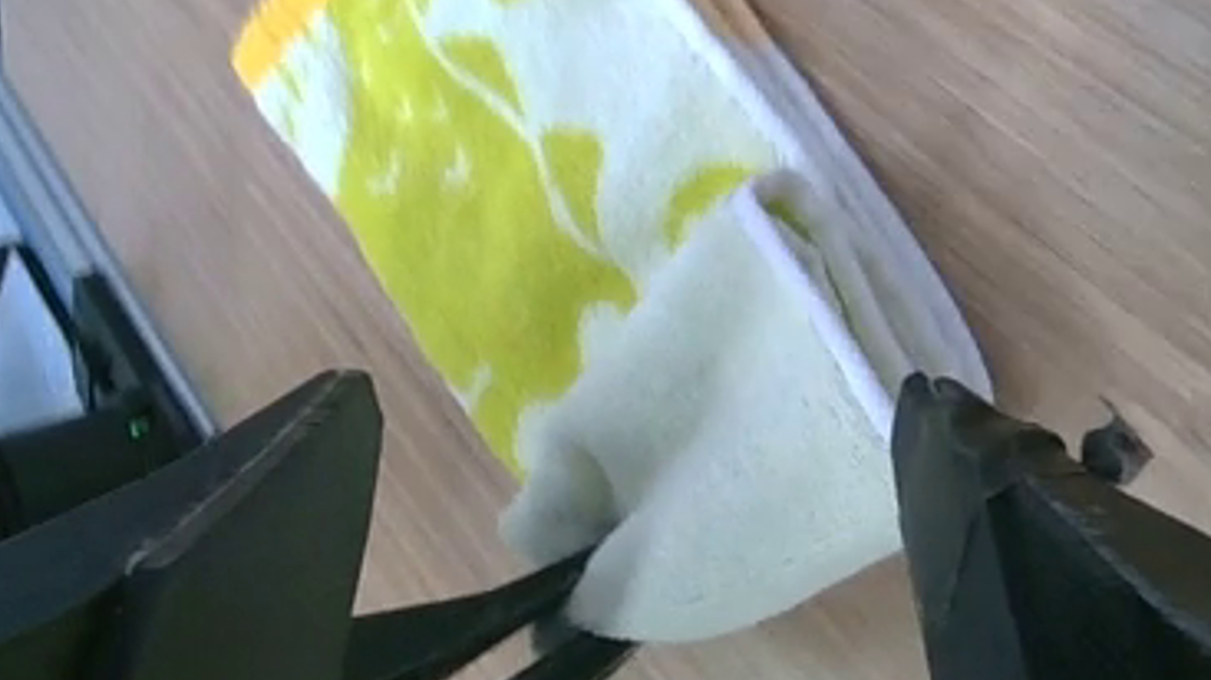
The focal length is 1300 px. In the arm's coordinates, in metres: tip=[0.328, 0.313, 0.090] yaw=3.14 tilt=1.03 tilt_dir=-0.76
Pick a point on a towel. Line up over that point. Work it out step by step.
Towel: at (631, 239)
Where the gripper would land: (1032, 286)
Offset right in the picture ≈ -0.081 m
Offset up in the picture ≈ -0.006 m, after correcting for the viewing angle (in raw pixels, the point is above the landing spot)
Picture right, in the arm's axes = (cos(yaw), sin(yaw)) = (cos(3.14), sin(3.14)) = (-1.000, 0.002)
Picture up, in the arm's axes = (-sin(yaw), cos(yaw)) = (-0.002, -1.000)
Move = offset right · picture right + offset up · picture up = -0.081 · (-1.000, 0.002) + (-0.006) · (-0.002, -1.000) = (0.081, 0.006) m
Goal = tip + move = (0.328, 0.313) + (0.081, 0.006) = (0.409, 0.319) m
Distance to move = √(0.081² + 0.006²) = 0.081 m
Lined up to begin with (within 0.02 m)? 0.081 ≥ 0.02, so no
